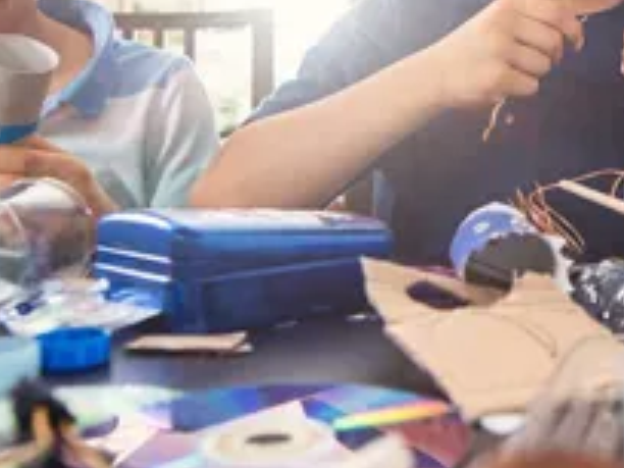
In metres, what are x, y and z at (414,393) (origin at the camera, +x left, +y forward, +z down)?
(-0.04, 0.45, 0.06)

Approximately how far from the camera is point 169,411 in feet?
1.52

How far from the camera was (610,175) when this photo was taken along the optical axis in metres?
1.08

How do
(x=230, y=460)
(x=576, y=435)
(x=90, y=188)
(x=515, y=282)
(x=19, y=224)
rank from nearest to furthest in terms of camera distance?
(x=576, y=435), (x=230, y=460), (x=515, y=282), (x=19, y=224), (x=90, y=188)

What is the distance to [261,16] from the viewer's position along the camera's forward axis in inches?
87.9

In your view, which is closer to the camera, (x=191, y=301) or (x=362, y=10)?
(x=191, y=301)

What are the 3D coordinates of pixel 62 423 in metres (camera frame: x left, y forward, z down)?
(0.08, 0.40, 0.06)

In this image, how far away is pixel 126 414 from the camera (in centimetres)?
46

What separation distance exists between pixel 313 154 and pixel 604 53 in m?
0.33

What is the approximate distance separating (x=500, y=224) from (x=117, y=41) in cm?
83

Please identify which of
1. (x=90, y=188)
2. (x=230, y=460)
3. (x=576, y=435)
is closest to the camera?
(x=576, y=435)

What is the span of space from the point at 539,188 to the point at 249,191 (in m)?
0.30

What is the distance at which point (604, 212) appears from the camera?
1049mm

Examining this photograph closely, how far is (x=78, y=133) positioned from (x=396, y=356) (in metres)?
0.83

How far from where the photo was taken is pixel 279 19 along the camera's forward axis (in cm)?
487

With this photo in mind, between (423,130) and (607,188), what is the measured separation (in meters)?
0.19

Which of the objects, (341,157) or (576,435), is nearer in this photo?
(576,435)

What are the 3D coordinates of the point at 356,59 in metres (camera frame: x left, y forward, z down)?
(-0.05, 1.15, -0.18)

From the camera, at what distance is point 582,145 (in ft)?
3.62

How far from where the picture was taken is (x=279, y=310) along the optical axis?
1.97 ft

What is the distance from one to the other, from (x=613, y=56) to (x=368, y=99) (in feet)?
0.97

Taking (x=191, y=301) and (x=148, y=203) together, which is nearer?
(x=191, y=301)

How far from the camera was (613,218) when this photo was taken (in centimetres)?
104
